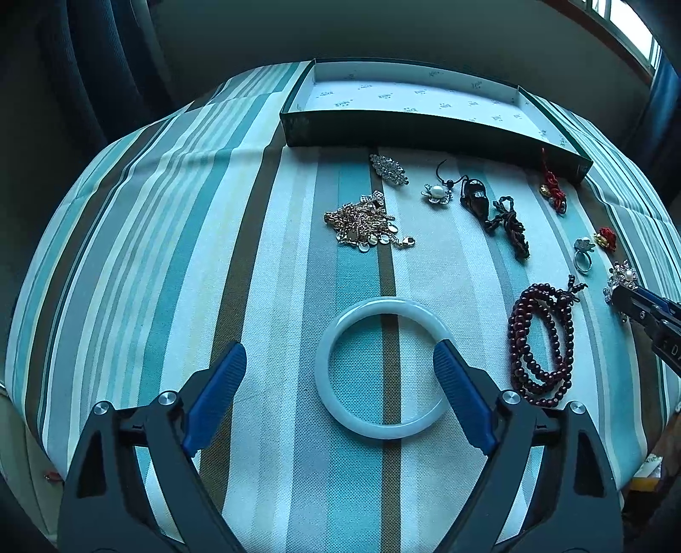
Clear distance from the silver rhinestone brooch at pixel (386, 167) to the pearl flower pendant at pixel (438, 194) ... 0.012m
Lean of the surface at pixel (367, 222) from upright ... 80 deg
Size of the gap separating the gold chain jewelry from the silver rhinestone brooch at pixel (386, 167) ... 0.017m
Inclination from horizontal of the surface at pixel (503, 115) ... 1 deg
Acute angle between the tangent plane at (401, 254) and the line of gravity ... 90 deg
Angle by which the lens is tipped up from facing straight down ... 29 deg
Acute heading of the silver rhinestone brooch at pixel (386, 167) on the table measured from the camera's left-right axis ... 62 deg
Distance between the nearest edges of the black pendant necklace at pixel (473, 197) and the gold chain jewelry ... 0.050m
